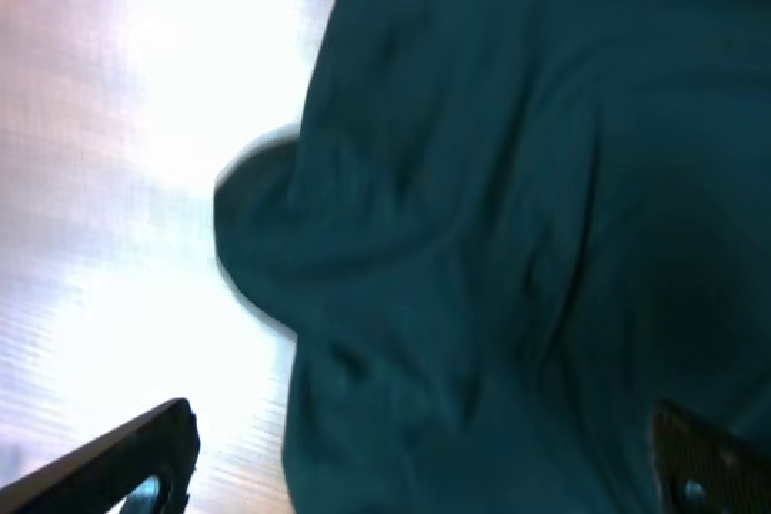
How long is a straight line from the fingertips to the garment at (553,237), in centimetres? I estimate 22 cm.
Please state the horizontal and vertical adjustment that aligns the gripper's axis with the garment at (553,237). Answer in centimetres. Move the gripper 8 cm right and 5 cm down.
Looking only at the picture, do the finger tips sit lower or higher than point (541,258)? The finger tips are lower in the picture.
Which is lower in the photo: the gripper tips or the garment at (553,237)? The gripper tips are lower in the photo.
